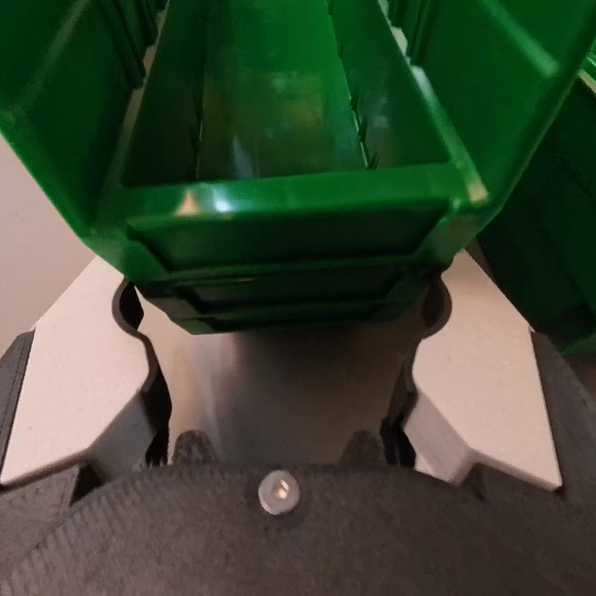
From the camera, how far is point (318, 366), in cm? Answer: Around 17.4 centimetres.
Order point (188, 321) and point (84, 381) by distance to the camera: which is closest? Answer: Point (84, 381).
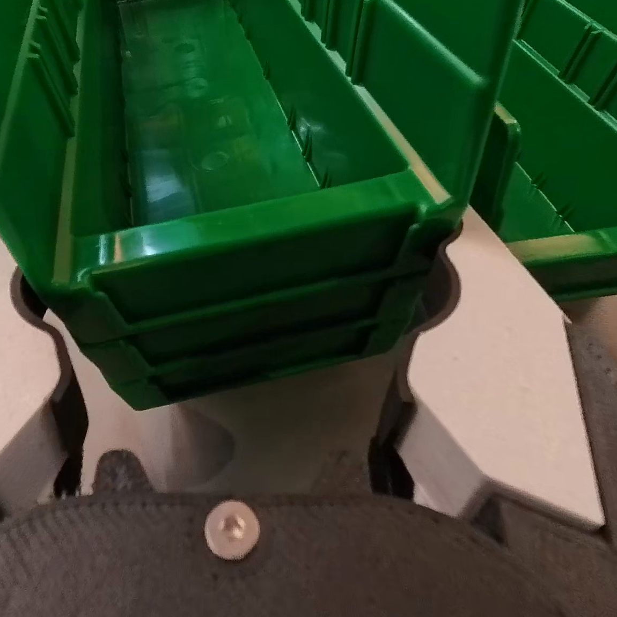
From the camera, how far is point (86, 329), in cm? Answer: Around 9.6 centimetres.
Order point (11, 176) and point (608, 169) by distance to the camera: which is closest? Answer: Point (11, 176).
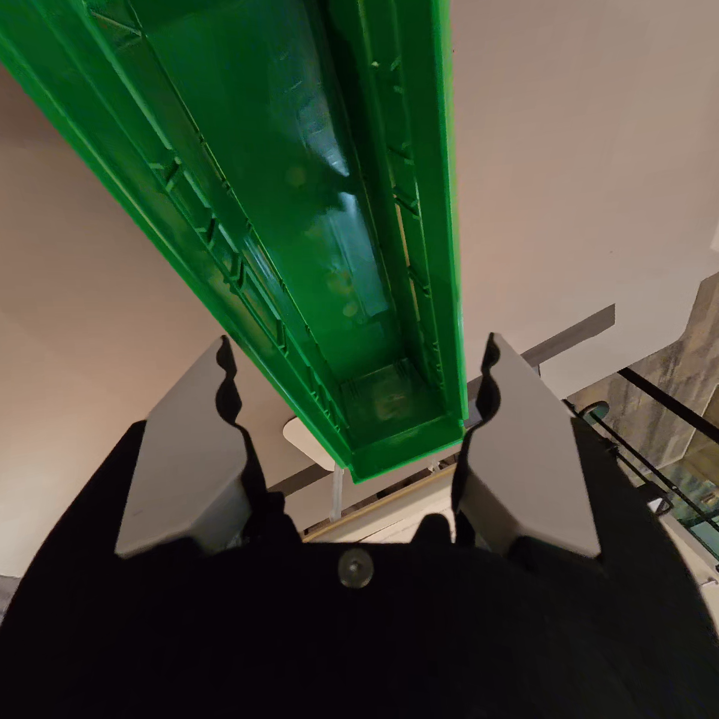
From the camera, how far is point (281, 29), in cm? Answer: Around 14.8 centimetres.
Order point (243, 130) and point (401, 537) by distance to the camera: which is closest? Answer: Point (243, 130).
